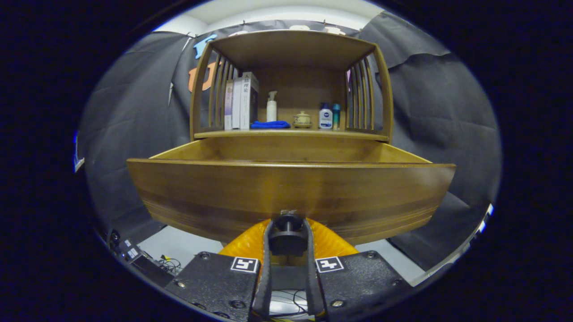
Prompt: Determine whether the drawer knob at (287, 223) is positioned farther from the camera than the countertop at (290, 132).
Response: no

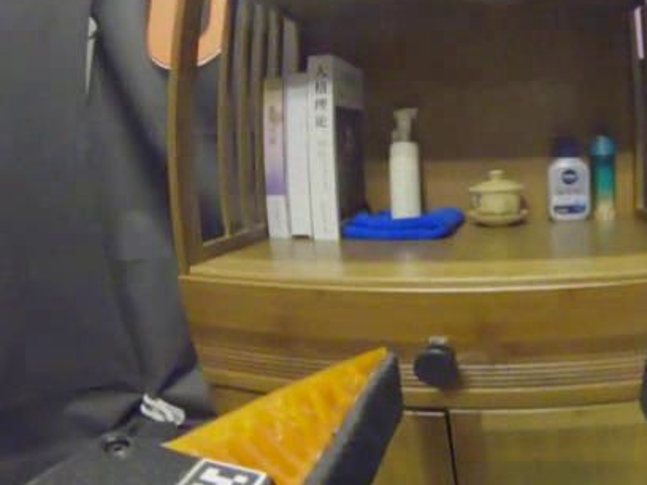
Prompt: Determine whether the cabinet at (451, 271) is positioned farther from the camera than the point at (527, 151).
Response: no

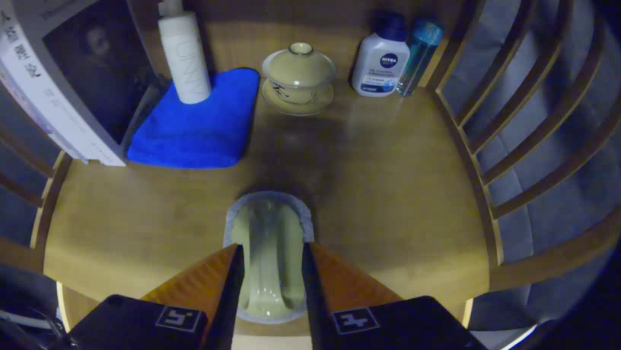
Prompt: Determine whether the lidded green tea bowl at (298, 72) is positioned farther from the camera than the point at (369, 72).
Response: no

